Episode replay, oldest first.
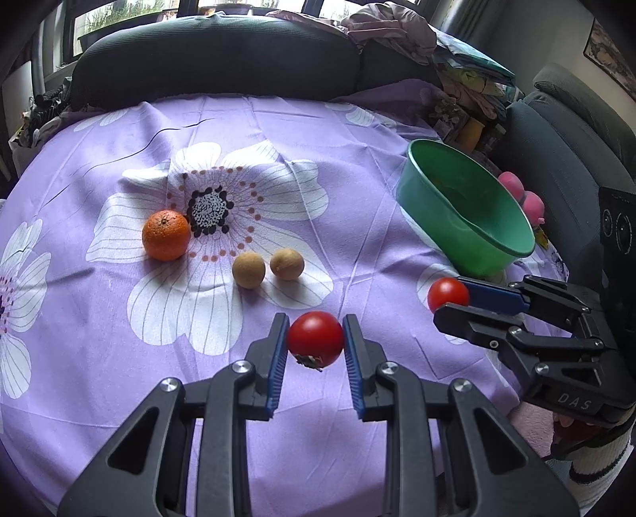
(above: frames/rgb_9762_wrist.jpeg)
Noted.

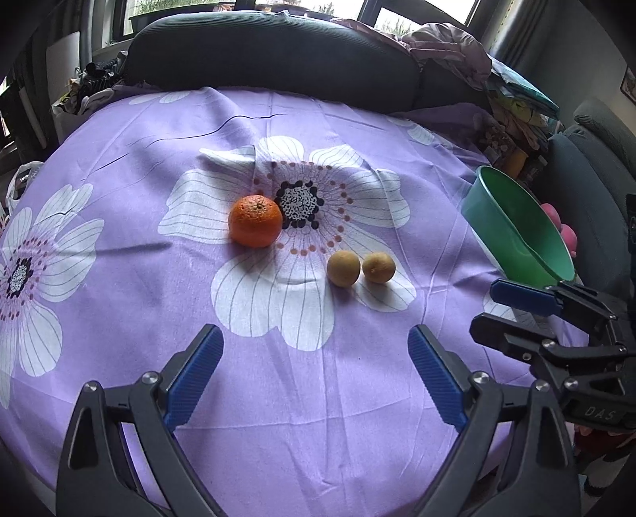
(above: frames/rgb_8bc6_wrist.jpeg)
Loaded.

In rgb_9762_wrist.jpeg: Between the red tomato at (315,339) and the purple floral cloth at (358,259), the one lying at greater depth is the purple floral cloth.
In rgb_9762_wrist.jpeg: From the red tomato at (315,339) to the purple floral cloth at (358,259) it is 128 millimeters.
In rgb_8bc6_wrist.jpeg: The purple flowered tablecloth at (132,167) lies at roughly 199 millimeters from the camera.
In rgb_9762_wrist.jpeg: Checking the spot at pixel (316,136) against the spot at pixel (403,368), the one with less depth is the spot at pixel (403,368).
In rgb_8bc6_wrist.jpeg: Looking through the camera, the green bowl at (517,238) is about 182 millimeters away.
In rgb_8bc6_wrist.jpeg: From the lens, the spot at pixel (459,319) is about 183 millimeters away.
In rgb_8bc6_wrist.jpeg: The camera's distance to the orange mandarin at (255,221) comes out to 167 millimeters.
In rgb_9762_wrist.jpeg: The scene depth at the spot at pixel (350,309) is 189 millimeters.
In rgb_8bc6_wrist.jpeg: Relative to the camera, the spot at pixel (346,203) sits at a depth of 226 millimeters.
